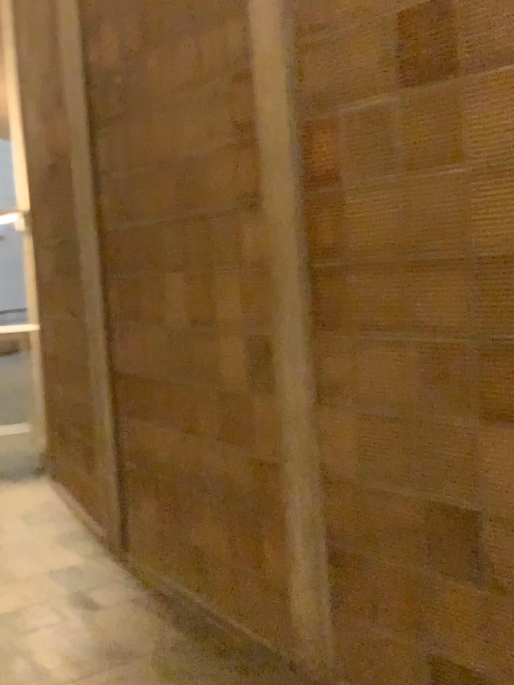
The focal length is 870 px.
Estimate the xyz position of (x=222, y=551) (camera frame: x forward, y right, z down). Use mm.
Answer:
(3756, -146, 898)

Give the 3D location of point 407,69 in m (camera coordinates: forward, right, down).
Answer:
(2.57, 0.45, -0.82)

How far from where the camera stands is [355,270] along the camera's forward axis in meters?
2.84

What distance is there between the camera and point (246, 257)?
332 centimetres

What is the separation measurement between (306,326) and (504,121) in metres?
1.03

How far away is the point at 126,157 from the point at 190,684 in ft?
7.88

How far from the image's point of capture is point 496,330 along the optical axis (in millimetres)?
2426

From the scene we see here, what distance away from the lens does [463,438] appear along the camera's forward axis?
8.39ft

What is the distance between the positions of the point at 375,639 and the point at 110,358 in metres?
2.32

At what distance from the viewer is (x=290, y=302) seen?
306 cm

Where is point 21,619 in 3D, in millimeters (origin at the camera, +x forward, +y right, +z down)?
(4091, -1086, 1282)

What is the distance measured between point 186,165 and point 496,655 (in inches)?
89.2

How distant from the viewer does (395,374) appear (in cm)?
275

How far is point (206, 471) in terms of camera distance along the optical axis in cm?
381

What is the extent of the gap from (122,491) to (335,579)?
1.96 metres

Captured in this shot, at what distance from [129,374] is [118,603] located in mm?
1118

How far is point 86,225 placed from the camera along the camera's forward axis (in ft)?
15.7

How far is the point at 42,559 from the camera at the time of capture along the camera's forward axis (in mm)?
4932
